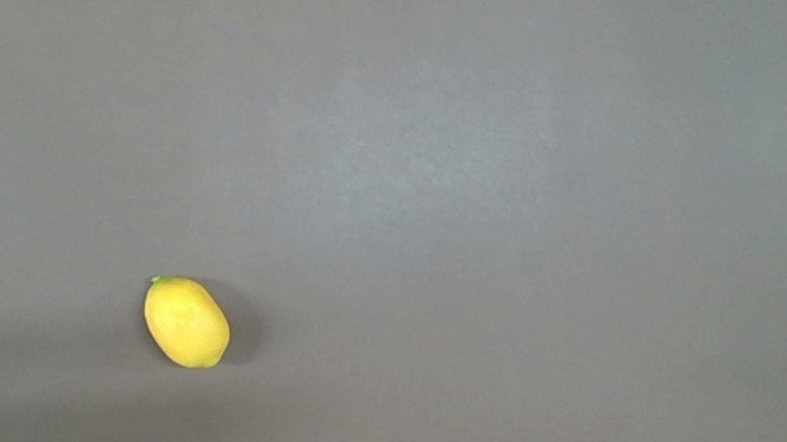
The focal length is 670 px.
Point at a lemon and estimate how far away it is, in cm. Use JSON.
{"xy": [185, 322], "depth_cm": 55.6}
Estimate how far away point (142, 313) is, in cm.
61.7
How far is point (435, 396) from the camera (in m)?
0.628
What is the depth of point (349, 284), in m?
0.620
